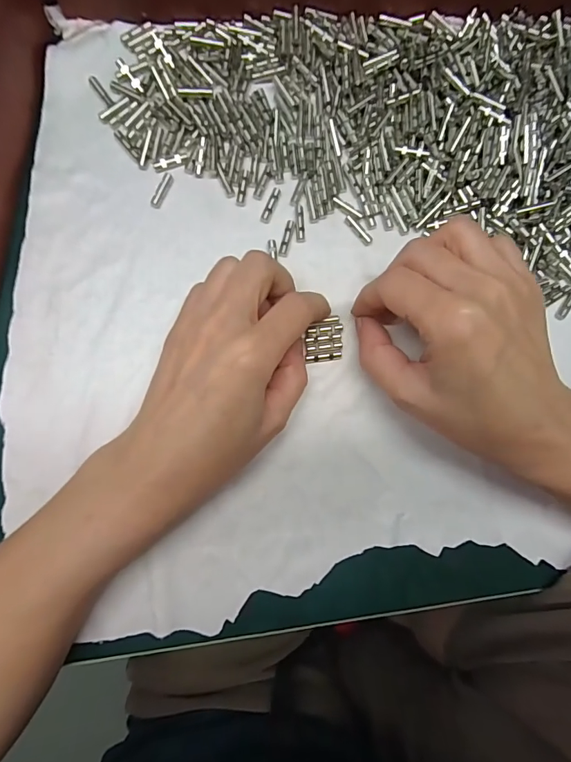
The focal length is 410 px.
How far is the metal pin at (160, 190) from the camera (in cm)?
23.3
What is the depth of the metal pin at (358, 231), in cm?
23.5
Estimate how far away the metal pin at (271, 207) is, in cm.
23.4
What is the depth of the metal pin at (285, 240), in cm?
23.3
